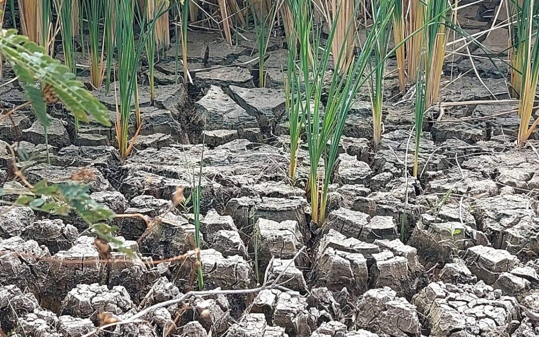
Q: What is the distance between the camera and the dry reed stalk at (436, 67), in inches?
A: 103.2 inches
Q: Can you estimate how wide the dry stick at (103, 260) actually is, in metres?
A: 0.007 metres
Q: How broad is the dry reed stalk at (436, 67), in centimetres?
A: 2.7 centimetres
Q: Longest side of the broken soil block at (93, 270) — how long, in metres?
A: 0.176 metres
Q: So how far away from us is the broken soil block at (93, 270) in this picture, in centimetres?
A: 174.8 centimetres
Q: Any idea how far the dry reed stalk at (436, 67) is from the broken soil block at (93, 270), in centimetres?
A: 124.9 centimetres
